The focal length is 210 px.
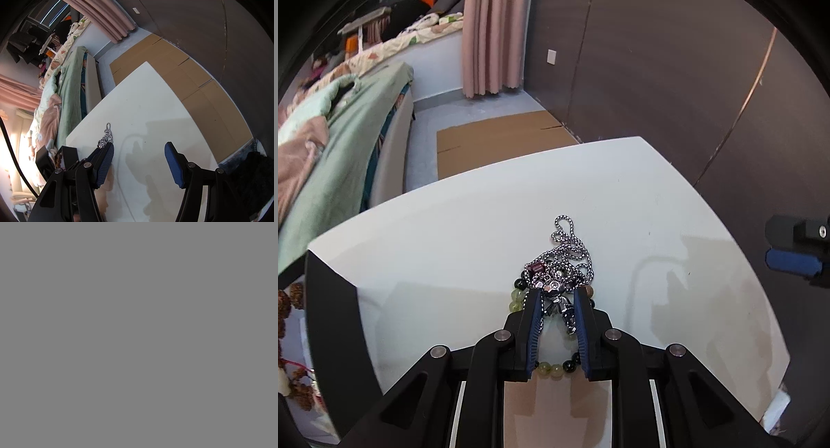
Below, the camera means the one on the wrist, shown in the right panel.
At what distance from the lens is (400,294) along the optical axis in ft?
0.377

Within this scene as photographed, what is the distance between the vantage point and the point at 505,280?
13.3 centimetres

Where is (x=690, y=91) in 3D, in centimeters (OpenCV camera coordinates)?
(37.2, -41.0, 38.9)

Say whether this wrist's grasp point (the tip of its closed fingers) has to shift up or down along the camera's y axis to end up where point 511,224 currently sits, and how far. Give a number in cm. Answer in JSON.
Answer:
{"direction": "up", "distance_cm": 4.6}

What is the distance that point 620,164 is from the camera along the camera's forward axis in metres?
0.210

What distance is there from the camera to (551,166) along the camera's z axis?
194 millimetres

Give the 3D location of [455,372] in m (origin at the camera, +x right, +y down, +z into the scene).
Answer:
(-0.038, 0.050, 0.063)

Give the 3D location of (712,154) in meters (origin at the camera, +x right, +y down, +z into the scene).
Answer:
(0.421, -0.229, 0.423)

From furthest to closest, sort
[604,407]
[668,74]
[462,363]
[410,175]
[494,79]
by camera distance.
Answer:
[494,79]
[410,175]
[668,74]
[604,407]
[462,363]

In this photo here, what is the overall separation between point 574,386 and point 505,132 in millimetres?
1112

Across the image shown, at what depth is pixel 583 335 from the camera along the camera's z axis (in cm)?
8.1

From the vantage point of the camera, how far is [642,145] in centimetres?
23.8

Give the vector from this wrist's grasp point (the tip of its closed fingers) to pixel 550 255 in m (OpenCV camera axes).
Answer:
(-0.004, -0.024, 0.013)

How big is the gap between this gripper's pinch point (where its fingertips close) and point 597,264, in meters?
0.038

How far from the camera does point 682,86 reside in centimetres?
40.1

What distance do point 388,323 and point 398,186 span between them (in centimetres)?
64.7

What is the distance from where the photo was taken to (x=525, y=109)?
44.91 inches

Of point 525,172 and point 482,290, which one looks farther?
point 525,172

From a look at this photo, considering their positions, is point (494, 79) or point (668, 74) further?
point (494, 79)

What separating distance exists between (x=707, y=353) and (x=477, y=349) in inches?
6.31

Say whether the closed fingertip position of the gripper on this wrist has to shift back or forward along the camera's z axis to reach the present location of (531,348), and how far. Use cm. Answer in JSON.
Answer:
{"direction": "back", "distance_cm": 5.4}

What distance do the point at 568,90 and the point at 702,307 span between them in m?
1.103

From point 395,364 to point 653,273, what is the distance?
194mm

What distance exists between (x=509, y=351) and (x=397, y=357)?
9.3 cm

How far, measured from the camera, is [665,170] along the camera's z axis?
0.216 m

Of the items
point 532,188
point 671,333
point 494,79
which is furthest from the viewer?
point 494,79

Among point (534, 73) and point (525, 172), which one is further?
point (534, 73)
